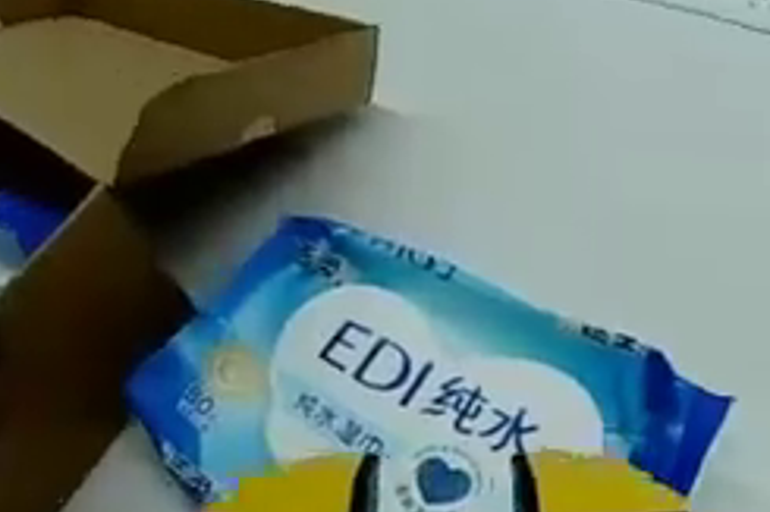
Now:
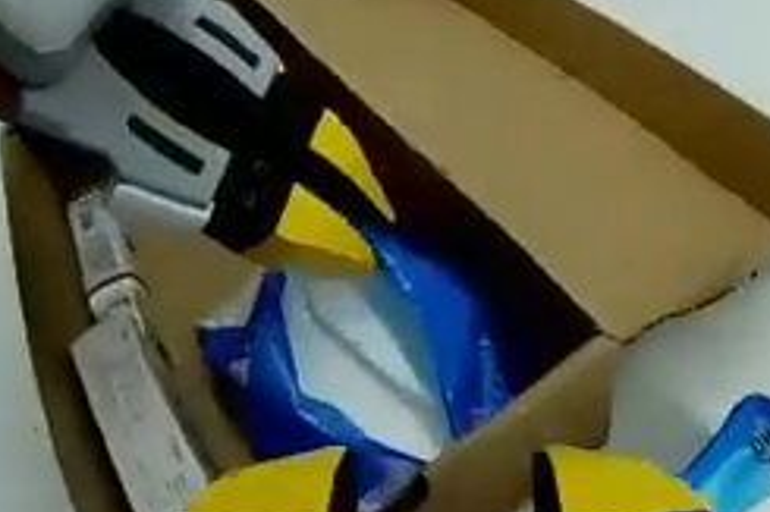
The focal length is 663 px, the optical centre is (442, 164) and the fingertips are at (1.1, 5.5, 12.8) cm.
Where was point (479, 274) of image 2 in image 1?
[55, 191]
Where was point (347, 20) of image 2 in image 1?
out of view
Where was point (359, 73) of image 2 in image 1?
out of view
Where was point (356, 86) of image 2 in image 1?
out of view
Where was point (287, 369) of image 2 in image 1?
out of view
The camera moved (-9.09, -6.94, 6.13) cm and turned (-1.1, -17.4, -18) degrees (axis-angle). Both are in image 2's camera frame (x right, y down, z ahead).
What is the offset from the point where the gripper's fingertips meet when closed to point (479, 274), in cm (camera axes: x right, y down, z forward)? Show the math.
Same point in image 1: (55, 191)
Lens distortion: too large to triangulate
Depth: about 22.5 cm
Right of the camera = (x - centre x) * depth / focal length = (479 - 442) * 22.5 / 663 = 1.3 cm
Down from the camera = (y - centre y) * depth / focal length = (274 - 164) * 22.5 / 663 = 3.7 cm
From the fingertips = (right, down, depth) - fingertips = (1.3, 3.7, 22.5) - (1.1, 5.5, 12.8) = (0.2, -1.8, 9.7) cm
Between the fingers? no
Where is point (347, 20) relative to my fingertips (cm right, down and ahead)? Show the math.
Same point in image 1: out of view, so can't triangulate
Depth: about 34.1 cm
Right of the camera: about -5.0 cm
Down from the camera: about -7.6 cm
From the fingertips = (right, down, depth) - fingertips = (-5.0, -7.6, 34.1) - (1.1, 5.5, 12.8) = (-6.1, -13.1, 21.3) cm
Between the fingers? no
